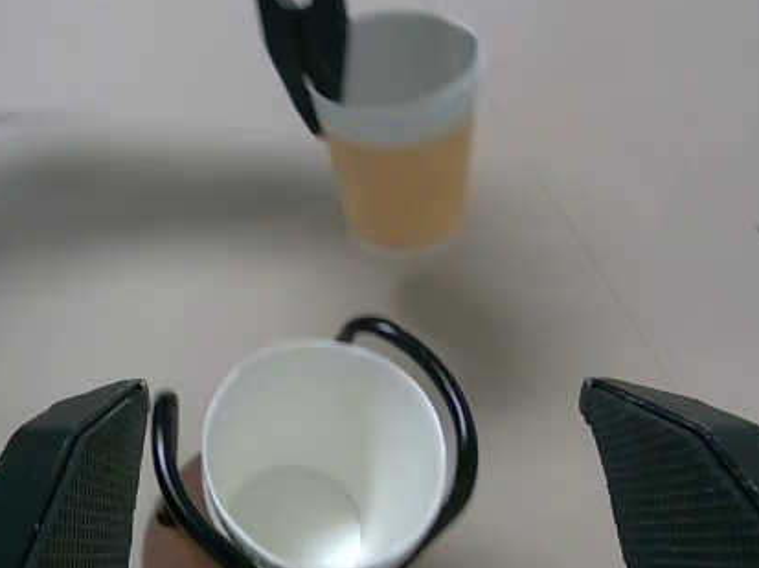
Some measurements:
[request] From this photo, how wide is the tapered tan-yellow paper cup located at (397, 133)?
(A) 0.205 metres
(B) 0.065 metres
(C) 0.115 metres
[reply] B
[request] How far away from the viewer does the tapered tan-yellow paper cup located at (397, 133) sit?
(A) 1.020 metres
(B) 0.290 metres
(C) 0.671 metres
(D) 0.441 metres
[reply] B
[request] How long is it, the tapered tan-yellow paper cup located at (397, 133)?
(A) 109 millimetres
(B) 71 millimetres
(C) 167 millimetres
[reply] A
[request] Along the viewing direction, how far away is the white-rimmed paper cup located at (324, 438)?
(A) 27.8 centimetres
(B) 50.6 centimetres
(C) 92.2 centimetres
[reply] A
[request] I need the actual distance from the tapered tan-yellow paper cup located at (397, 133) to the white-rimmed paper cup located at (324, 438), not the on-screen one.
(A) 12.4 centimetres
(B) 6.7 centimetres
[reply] A
